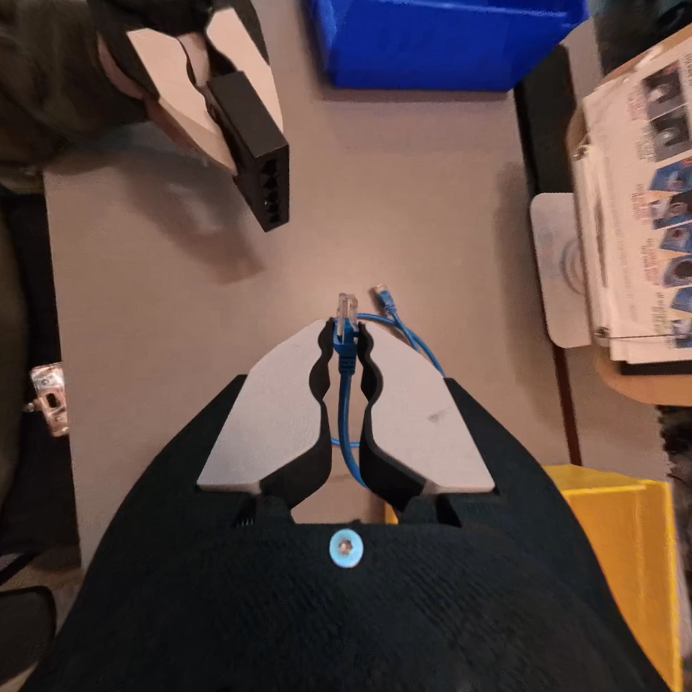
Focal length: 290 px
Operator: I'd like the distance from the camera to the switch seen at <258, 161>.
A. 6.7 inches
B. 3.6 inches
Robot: A
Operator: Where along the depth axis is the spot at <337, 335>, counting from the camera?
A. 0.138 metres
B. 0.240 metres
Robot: A
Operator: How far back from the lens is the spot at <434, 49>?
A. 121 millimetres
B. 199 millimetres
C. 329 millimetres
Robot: C
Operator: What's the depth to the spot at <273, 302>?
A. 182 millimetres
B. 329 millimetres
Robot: B
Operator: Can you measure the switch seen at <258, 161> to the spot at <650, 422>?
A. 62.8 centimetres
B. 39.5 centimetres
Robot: A
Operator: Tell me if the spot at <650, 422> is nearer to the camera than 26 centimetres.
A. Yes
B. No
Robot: B
